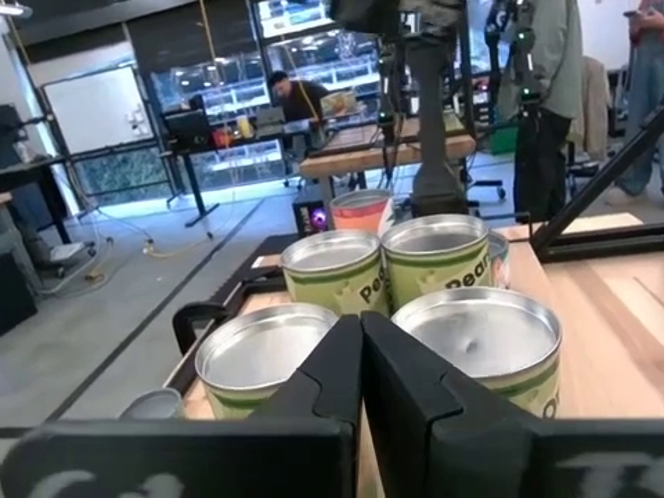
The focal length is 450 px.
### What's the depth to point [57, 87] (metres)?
around 4.798 m

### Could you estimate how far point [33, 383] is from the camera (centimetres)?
around 227.0 cm

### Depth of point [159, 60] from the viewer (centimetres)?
around 478.7 cm

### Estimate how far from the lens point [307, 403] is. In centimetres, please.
around 6.2 cm

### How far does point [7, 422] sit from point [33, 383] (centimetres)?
around 30.6 cm

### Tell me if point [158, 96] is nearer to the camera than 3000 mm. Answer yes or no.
no

